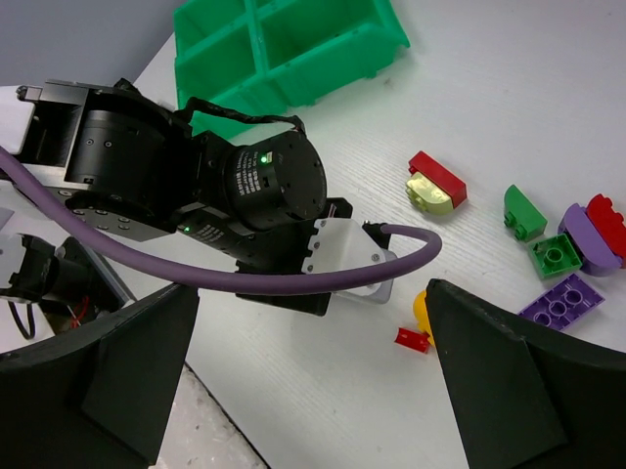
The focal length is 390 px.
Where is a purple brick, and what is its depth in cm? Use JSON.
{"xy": [572, 298], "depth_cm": 32.7}
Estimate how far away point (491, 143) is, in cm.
41.8
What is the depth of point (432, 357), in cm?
36.9
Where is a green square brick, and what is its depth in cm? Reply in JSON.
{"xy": [555, 258], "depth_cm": 34.8}
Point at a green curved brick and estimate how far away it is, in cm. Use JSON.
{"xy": [522, 217], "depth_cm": 35.0}
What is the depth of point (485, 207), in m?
0.397
